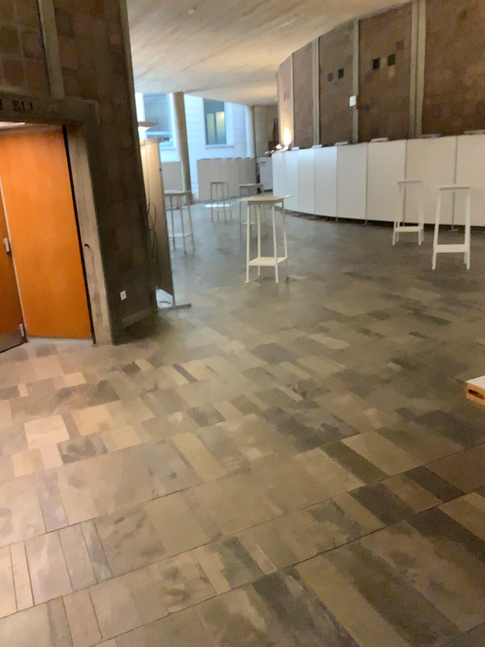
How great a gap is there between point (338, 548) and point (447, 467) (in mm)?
894

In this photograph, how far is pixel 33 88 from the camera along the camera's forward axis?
4.48 meters

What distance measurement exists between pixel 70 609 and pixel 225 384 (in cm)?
223

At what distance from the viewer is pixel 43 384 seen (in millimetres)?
4434

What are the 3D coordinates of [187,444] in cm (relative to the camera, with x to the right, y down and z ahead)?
(-33, 79, 331)

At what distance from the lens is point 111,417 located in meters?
3.74

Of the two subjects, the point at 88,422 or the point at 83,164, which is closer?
the point at 88,422

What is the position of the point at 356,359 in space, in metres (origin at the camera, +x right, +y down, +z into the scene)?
(0.96, 0.36, 4.53)

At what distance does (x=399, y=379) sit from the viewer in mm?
4090

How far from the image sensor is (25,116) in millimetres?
4176

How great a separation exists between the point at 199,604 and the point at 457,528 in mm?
1203

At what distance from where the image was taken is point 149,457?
3184 mm

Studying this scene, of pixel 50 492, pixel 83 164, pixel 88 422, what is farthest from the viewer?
pixel 83 164

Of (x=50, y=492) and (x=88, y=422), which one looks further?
(x=88, y=422)

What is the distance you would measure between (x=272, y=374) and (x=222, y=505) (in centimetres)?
173

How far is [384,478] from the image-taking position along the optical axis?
9.37ft

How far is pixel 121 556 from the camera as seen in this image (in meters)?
2.39

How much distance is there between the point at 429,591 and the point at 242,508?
934 mm

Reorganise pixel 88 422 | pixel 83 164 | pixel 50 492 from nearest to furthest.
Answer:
pixel 50 492
pixel 88 422
pixel 83 164

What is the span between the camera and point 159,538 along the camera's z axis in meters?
2.49

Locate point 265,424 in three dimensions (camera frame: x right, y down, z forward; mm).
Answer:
(155, 705, 3518)

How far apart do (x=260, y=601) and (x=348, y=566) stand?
41cm
